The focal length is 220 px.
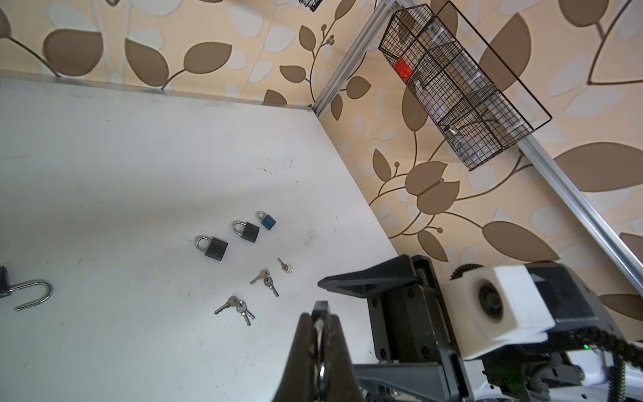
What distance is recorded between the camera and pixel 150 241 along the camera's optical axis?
357 millimetres

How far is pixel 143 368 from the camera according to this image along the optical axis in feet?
0.941

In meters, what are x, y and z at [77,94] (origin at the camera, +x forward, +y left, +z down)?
(0.400, 0.437, -0.178)

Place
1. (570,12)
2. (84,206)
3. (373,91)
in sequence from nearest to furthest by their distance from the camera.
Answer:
(84,206) → (570,12) → (373,91)

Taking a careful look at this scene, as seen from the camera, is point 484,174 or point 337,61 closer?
point 484,174

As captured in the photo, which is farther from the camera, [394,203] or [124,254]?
[394,203]

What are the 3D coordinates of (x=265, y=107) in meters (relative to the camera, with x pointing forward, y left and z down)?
(0.690, 0.172, -0.268)

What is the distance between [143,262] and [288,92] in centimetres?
62.2

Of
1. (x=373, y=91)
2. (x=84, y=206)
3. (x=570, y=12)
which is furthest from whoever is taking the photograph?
(x=373, y=91)

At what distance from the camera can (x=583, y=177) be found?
18.37 inches

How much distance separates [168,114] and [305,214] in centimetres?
37.0

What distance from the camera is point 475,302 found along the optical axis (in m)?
0.136

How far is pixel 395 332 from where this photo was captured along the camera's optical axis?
0.199 meters

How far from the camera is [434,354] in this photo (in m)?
0.160

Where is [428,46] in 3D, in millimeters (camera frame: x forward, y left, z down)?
(586, -281, -377)

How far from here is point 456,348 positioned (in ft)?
0.548

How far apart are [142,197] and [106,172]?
0.213ft

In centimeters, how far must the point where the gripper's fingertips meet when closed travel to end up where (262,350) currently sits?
34.6

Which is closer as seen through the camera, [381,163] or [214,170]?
[214,170]

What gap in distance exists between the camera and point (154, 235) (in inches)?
14.30

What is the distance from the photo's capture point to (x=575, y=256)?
1.637ft

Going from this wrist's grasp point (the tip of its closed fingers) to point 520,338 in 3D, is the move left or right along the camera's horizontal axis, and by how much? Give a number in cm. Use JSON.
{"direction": "right", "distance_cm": 10.9}

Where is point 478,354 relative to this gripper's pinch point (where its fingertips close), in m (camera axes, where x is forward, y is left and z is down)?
(0.058, -0.109, 0.047)

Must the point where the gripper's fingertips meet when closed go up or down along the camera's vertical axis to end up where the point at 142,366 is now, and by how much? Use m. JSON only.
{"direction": "down", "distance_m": 0.149}

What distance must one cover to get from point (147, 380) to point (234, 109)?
0.554m

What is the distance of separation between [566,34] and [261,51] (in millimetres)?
667

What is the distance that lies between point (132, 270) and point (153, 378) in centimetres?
13.9
